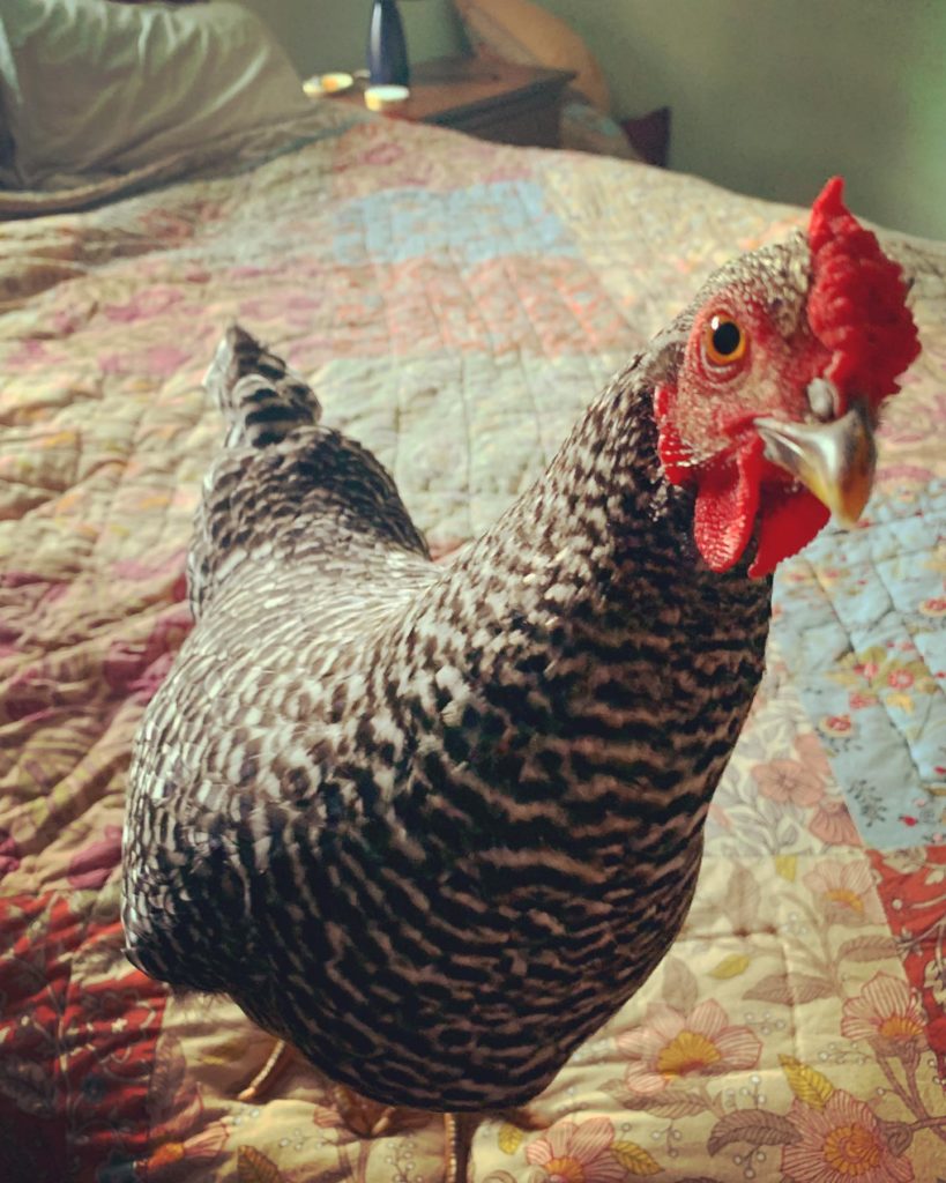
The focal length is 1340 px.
For a 16 inches opening, is the black and white barred chicken near (x=492, y=692) narrow enough?
Yes
How far is the black and white barred chicken near (x=492, y=692) from me, looking through this camera? (in inches)
16.2
